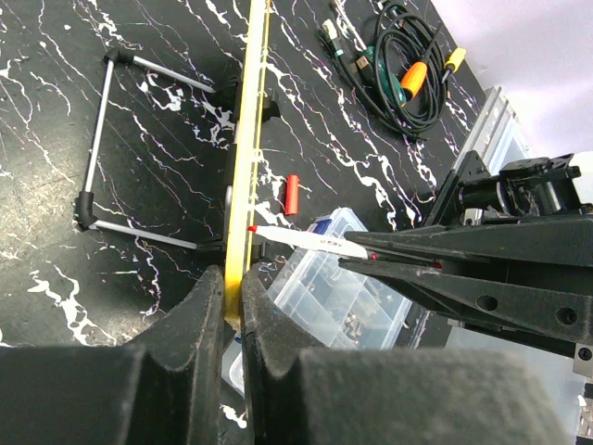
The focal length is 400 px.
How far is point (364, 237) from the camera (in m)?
0.237
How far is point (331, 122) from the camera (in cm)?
46.7
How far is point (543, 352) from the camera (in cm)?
65.4
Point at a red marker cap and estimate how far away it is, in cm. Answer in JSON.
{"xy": [294, 194], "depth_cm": 40.9}
